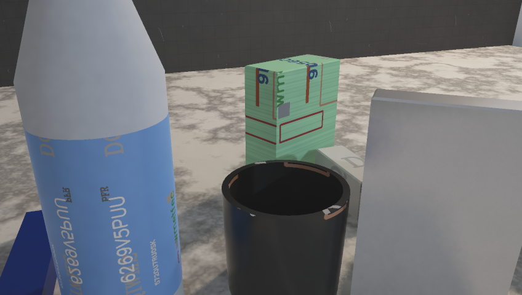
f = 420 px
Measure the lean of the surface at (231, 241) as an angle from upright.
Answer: Approximately 2°.
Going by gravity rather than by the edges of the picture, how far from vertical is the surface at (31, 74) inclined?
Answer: Approximately 20°.
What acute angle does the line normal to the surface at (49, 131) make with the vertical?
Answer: Approximately 90°.
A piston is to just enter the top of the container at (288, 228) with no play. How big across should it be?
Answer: Approximately 0.048 meters.
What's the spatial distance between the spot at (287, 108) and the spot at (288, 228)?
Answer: Approximately 0.114 meters.
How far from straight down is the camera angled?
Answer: Approximately 68°.
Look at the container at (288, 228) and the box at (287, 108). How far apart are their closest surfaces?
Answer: Approximately 0.053 meters.
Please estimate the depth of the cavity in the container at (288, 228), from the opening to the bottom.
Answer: Approximately 0.044 meters.
